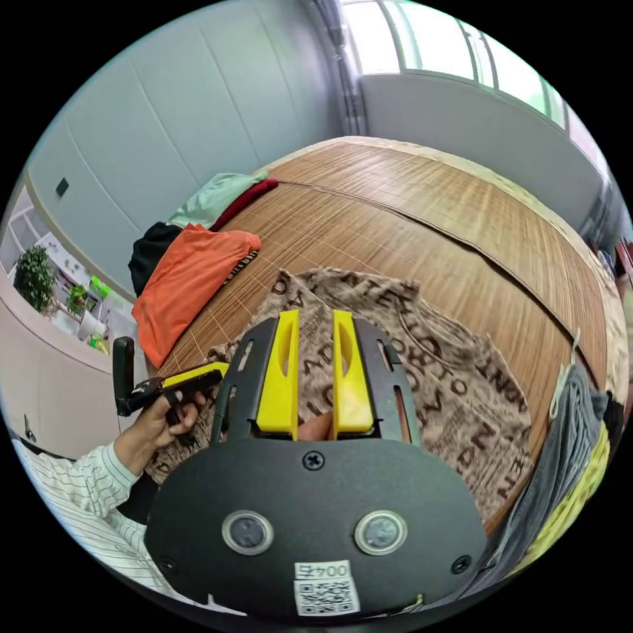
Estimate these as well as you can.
Q: How far is pixel <374, 276> from me, looking through this camera?
A. 0.10 metres
B. 0.17 metres
C. 0.29 metres
D. 0.51 metres
A: C
Q: How far back from the lens is pixel <263, 232>?
A. 1.25 metres
B. 0.44 metres
C. 0.74 metres
A: B
Q: Need the farther of pixel <349, 211> and pixel <419, 237> from the camera.
A. pixel <419, 237>
B. pixel <349, 211>
A: B
